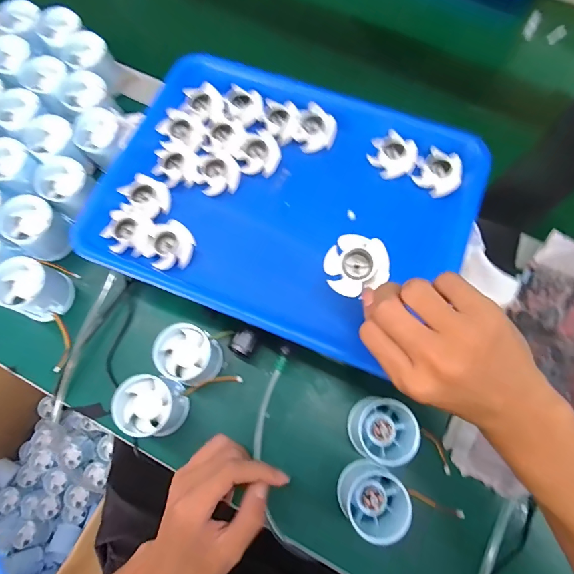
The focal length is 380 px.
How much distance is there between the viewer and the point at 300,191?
0.38 meters

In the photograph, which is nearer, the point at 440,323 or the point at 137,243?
the point at 440,323

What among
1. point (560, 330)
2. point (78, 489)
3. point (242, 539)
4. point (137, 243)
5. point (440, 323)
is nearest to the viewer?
point (440, 323)

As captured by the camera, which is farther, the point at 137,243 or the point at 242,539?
the point at 137,243

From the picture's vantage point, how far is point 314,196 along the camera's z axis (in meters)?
0.38

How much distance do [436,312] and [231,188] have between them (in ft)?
0.78

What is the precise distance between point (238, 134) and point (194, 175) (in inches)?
2.47

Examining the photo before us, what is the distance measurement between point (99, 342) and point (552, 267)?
477 mm

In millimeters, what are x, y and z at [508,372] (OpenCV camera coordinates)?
(128, 50, 219)

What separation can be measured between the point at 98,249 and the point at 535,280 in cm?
43.7

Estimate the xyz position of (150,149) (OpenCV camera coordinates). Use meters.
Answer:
(-0.138, -0.139, 0.381)

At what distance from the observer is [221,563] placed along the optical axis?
0.28 m

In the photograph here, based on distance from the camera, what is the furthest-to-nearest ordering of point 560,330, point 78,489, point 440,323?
point 78,489, point 560,330, point 440,323

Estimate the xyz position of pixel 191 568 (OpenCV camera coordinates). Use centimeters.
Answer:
(-7.0, 20.4, 27.4)

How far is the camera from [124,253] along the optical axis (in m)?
0.35

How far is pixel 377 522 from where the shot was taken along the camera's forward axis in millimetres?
336

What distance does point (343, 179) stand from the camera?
38.2 cm

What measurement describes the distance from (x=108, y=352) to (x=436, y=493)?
35.5cm

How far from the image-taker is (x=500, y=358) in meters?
0.21

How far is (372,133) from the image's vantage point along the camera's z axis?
39.2cm

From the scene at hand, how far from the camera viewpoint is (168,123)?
1.251 ft

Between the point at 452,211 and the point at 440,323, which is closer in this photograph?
the point at 440,323

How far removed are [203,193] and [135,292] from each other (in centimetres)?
13.6
